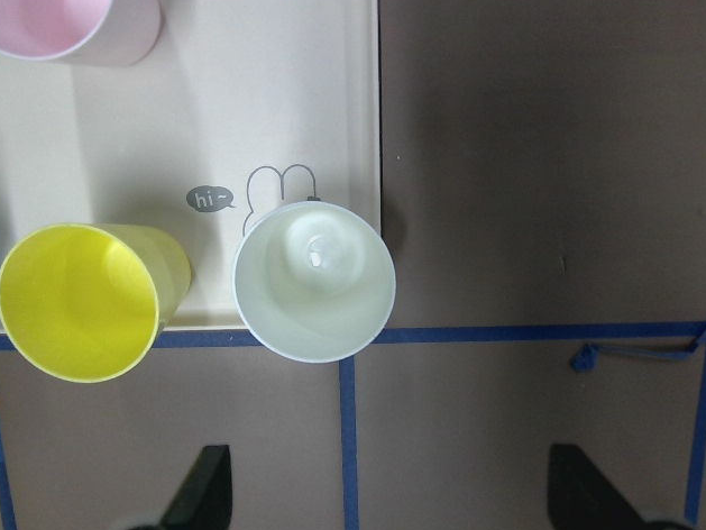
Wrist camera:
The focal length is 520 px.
- point (520, 164) vs point (66, 366) nearer camera: Point (66, 366).
- point (667, 484) vs point (643, 63) nearer camera: Point (643, 63).
- depth at point (35, 400): 0.34 m.
- Distance (point (643, 63), point (237, 164)): 0.24 m.
- depth reading for point (424, 250): 0.32 m.
- spatial distance point (520, 164) to point (667, 484): 0.24 m.
- point (35, 400) / point (66, 366) distance: 0.12 m.
